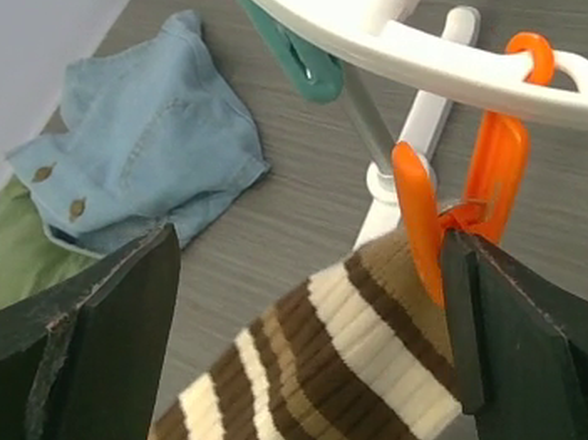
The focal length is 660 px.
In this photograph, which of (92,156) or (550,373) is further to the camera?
(92,156)

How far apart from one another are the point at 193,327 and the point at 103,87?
1.055 feet

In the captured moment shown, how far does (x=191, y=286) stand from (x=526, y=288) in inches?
21.78

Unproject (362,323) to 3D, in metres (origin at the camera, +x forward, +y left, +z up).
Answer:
(0.177, -0.018, -0.027)

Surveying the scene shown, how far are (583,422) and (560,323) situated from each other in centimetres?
1.7

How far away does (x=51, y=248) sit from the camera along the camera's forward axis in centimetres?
67.1

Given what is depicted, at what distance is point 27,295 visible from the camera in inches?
25.69

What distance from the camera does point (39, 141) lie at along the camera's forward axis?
723 millimetres

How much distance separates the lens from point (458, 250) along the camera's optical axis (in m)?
0.140

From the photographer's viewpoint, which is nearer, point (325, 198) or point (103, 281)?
point (103, 281)

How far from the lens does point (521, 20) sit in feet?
1.989

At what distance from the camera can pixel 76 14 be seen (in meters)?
0.900

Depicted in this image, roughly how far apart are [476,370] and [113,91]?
68.5cm

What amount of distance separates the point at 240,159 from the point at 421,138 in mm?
175

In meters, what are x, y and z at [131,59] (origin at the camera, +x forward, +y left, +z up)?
(0.792, 0.197, 0.196)

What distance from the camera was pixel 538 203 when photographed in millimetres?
527

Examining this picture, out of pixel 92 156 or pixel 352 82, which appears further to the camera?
pixel 92 156

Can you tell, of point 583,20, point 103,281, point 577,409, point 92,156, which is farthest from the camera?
point 92,156

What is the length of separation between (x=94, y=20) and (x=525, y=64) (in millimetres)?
903

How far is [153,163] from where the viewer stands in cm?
62.9

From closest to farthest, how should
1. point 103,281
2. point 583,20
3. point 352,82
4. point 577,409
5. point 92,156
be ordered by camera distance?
point 577,409, point 103,281, point 352,82, point 583,20, point 92,156

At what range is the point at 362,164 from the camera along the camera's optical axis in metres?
0.614

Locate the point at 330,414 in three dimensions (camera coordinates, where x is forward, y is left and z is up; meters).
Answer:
(0.183, -0.010, -0.053)
